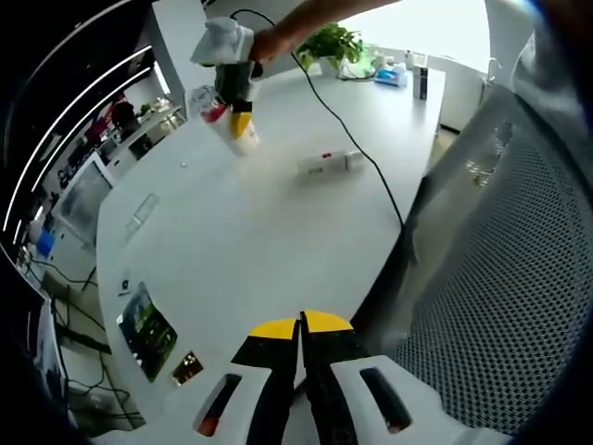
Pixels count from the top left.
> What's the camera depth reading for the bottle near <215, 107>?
0.233 meters
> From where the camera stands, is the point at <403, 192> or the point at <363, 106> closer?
the point at <403, 192>
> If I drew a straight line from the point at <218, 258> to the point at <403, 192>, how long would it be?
0.299 meters
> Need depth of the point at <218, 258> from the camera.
0.270 meters
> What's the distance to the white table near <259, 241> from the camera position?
0.273 meters
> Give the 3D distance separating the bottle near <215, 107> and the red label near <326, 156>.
0.196 meters
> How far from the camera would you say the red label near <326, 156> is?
0.315 meters
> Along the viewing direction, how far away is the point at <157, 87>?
2.914 meters
